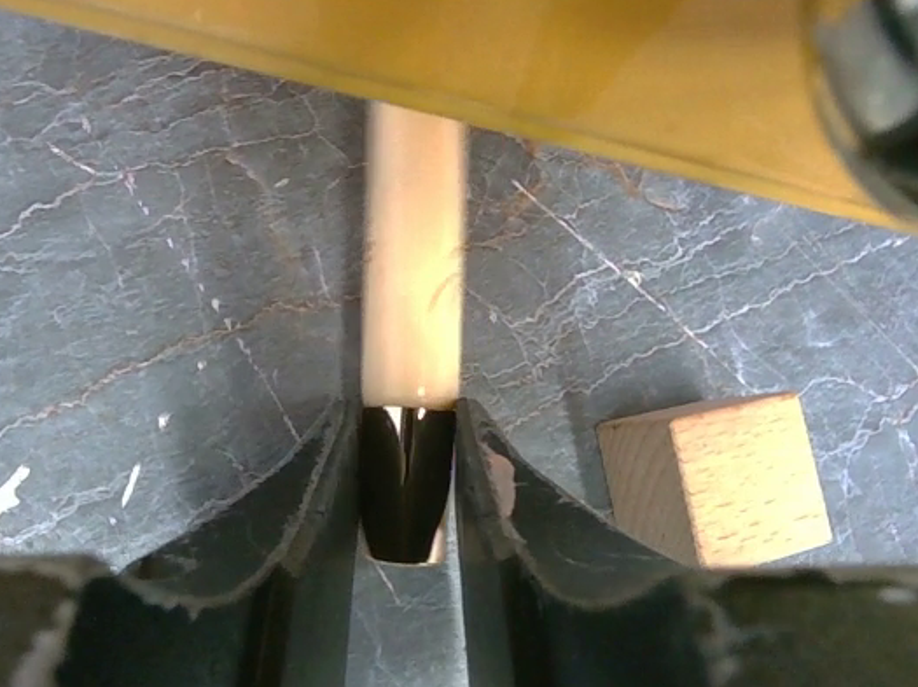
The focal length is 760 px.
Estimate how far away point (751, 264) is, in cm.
18.5
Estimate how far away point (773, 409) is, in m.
0.145
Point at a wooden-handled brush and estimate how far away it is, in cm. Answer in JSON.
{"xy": [415, 238], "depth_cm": 14.5}
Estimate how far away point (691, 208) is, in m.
0.182
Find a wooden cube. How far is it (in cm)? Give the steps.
Pixel: (712, 471)
Endpoints: (613, 507), (815, 465)
Size in pixels = √((815 − 613)² + (507 − 465)²) = 206 px
True size ≈ 4.0 cm
Distance from the camera = focal length × true size / size in pixels = 760 × 4.0 / 206 = 14.8 cm
